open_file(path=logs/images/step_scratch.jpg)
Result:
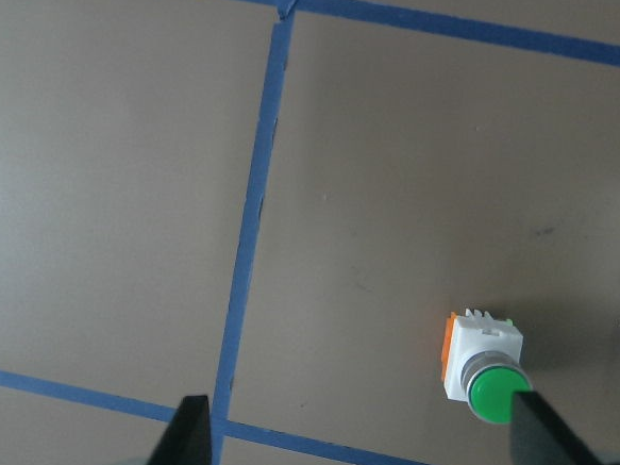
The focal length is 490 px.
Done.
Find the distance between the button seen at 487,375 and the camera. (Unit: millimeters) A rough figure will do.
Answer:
204 mm.
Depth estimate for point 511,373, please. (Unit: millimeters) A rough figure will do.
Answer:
203 mm.
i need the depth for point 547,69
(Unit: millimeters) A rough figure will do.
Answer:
239 mm.
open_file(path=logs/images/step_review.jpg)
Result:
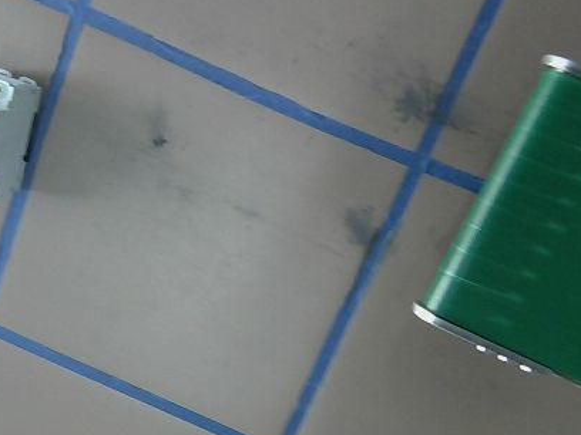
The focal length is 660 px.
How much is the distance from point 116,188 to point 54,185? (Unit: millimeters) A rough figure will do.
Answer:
44 mm.
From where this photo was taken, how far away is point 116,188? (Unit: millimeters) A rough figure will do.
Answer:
454 mm.
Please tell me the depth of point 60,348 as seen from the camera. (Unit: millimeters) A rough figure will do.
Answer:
480 mm.
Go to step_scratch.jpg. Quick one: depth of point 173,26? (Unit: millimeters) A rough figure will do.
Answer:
257 mm.
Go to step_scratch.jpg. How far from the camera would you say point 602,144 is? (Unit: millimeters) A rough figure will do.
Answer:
242 mm.
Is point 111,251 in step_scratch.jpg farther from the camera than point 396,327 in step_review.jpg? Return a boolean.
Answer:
False
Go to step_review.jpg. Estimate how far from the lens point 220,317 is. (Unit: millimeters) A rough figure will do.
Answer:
467 mm.
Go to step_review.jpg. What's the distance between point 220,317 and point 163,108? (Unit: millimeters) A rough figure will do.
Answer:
151 mm.
